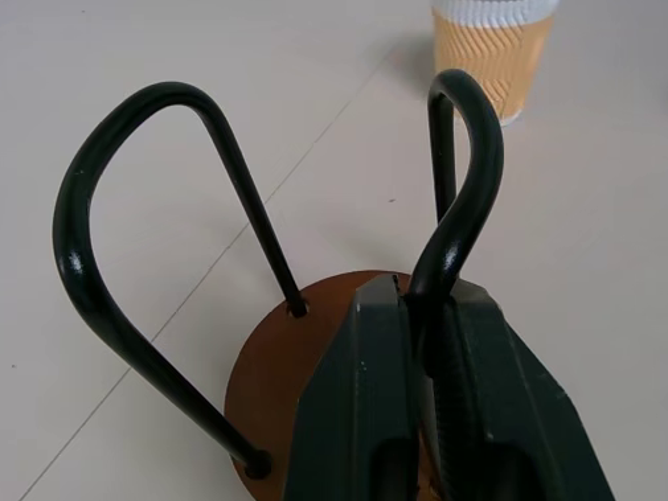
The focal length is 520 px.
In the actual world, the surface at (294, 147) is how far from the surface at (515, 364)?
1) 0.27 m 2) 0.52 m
1
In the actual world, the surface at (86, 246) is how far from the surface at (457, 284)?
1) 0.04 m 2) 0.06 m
2
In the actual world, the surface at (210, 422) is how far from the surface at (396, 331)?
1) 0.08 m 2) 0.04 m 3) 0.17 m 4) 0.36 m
1
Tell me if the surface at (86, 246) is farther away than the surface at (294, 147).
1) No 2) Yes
1
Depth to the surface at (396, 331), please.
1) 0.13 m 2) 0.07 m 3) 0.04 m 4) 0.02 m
2
